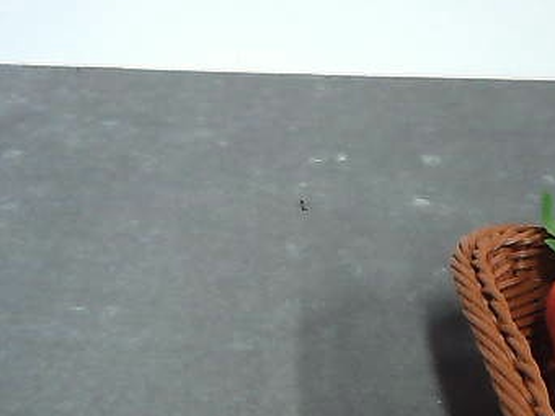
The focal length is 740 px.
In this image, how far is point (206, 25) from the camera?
718 millimetres

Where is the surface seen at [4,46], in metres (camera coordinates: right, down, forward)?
(-0.265, -0.156, 0.729)

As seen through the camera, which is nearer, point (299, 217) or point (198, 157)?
point (299, 217)

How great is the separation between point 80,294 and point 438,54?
470mm

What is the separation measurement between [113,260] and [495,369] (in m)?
0.240

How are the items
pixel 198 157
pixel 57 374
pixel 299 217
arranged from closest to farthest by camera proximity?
pixel 57 374 → pixel 299 217 → pixel 198 157

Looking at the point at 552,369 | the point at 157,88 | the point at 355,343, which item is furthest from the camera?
the point at 157,88

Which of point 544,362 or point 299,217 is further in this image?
point 299,217

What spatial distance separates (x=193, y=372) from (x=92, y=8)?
48.1 centimetres

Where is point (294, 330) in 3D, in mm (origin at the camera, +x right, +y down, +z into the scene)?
(9, 61, 365)

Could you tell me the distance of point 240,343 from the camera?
0.353 m

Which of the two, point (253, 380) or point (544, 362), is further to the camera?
point (253, 380)

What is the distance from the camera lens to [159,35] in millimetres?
722

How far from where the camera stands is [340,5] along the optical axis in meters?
0.709

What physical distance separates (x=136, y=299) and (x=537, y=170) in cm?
32.0

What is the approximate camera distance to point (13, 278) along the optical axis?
39.6 centimetres

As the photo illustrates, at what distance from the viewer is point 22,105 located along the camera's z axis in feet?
2.156

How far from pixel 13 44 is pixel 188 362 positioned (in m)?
0.500

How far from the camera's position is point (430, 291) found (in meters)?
0.401

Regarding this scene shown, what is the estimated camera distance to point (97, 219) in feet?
1.506

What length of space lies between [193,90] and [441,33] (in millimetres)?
239

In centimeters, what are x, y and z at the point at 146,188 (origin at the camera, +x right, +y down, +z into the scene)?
(-8.9, -1.3, 50.4)

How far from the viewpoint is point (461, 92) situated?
28.16 inches
